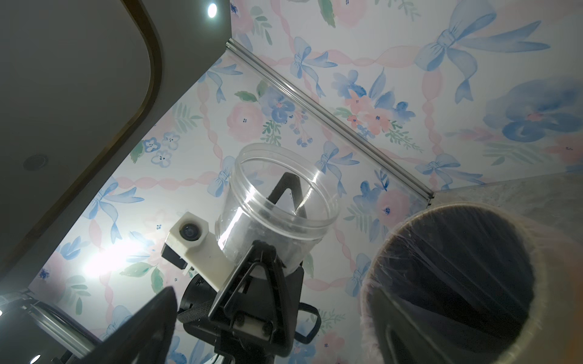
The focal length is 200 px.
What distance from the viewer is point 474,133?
0.51 meters

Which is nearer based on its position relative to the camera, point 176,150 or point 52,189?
point 176,150

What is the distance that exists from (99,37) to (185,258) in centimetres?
180.0

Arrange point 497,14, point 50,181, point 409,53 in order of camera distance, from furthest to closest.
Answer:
point 50,181 → point 409,53 → point 497,14

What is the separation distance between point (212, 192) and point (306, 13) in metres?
0.56

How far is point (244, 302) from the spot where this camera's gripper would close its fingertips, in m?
0.07

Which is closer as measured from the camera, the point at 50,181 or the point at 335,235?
the point at 335,235

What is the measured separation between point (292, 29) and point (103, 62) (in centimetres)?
156.0

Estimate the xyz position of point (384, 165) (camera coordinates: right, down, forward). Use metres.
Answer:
(0.409, -0.060, 0.786)

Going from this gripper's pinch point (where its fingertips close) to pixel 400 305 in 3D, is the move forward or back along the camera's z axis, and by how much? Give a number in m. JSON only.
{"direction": "back", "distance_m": 0.018}

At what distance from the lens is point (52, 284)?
609 millimetres

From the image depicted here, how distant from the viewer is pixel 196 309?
0.753 ft

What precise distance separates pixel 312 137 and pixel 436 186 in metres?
0.48

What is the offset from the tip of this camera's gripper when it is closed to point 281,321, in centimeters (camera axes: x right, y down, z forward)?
(0.1, 4.5, 5.4)

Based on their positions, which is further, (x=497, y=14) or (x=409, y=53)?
(x=409, y=53)

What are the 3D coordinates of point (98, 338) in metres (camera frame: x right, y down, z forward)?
(-0.532, 0.432, 0.600)

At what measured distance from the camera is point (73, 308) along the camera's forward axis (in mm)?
606

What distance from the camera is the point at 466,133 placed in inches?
20.58

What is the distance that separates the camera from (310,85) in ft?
2.40

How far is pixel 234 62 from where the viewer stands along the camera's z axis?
2.612 ft

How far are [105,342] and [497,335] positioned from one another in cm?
50.5

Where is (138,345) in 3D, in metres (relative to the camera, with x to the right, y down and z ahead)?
(-0.047, 0.050, 0.068)

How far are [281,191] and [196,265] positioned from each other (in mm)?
104

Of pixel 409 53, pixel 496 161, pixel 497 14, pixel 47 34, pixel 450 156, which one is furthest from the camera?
pixel 47 34

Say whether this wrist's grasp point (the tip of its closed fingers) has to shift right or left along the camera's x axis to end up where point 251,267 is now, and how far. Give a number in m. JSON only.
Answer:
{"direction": "left", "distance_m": 0.019}

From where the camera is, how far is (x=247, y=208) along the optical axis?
0.13 meters

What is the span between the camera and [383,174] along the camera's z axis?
801mm
